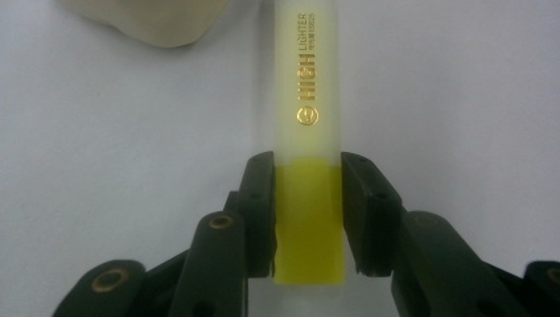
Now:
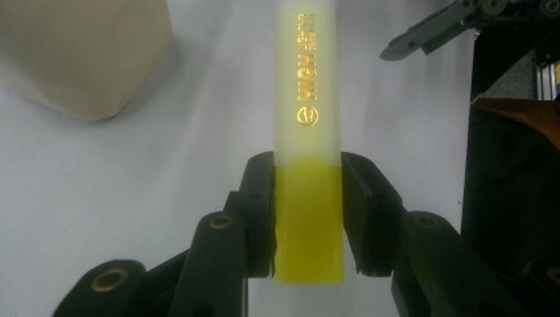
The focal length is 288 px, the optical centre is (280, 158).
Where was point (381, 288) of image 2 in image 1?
hidden
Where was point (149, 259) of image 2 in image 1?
hidden
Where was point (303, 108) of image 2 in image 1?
moved
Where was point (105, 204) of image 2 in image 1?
[184, 156]
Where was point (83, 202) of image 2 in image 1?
[159, 154]
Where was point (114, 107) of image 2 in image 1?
[196, 29]
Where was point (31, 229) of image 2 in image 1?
[99, 183]
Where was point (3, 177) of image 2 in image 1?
[65, 119]
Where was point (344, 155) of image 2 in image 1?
on the gripper
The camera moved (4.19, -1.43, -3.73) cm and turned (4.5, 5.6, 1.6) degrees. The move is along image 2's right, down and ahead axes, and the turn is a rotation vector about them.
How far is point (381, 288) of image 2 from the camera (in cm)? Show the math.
Match in image 1: hidden, so can't triangulate
Estimated depth ≈ 15.9 cm
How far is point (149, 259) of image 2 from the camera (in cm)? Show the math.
Match in image 1: hidden, so can't triangulate
Estimated depth ≈ 14.4 cm
